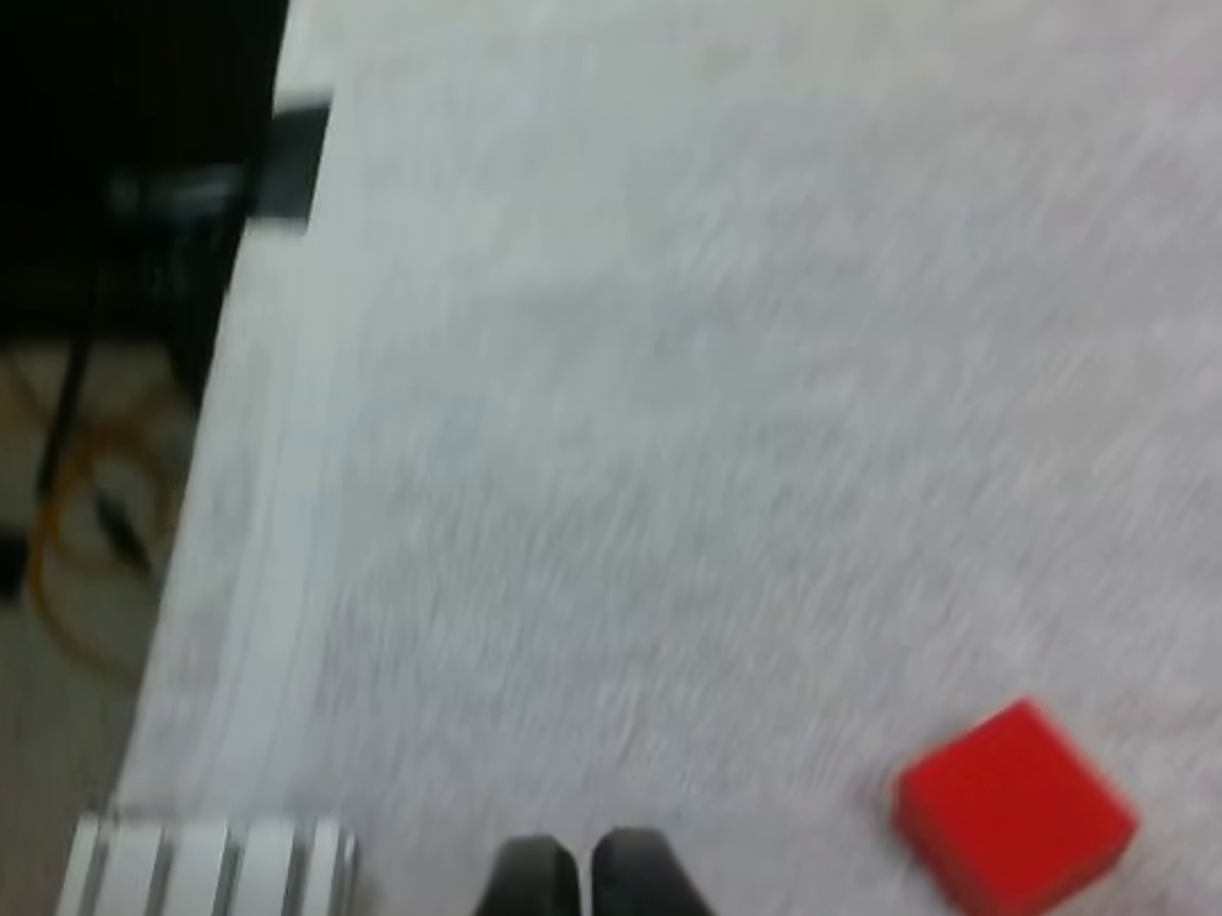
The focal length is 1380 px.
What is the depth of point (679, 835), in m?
0.378
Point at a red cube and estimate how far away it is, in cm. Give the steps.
Location: (1016, 817)
Edges: (934, 875), (1086, 760)
Size in the image = √((1086 - 934)² + (875 - 760)²) = 191 px
True size ≈ 4.8 cm
Distance from the camera = focal length × true size / size in the image = 1380 × 4.8 / 191 = 34.7 cm
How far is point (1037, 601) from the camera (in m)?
0.393
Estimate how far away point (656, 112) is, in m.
0.525
